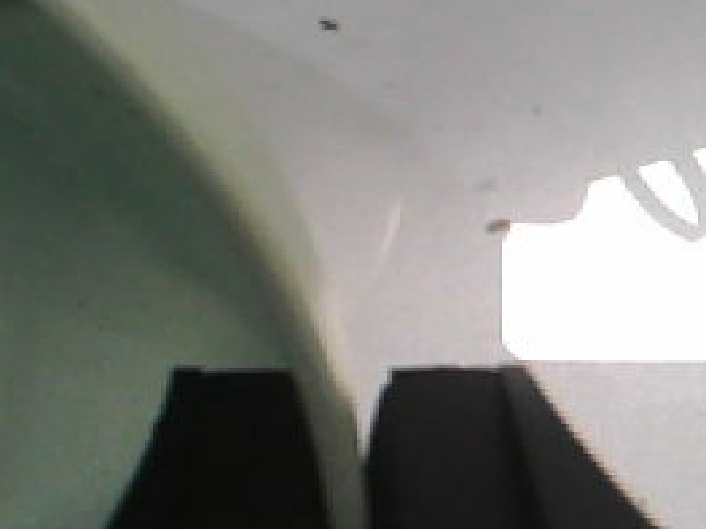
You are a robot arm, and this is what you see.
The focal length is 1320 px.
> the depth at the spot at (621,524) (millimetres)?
It's roughly 90 millimetres from the lens.
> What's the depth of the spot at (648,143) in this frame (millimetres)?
It's about 174 millimetres away.
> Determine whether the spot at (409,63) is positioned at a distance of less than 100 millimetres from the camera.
no
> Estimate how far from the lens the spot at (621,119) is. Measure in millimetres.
The depth is 173 millimetres.
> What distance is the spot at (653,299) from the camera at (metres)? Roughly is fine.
I'd estimate 0.18 metres.
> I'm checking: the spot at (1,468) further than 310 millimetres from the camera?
no
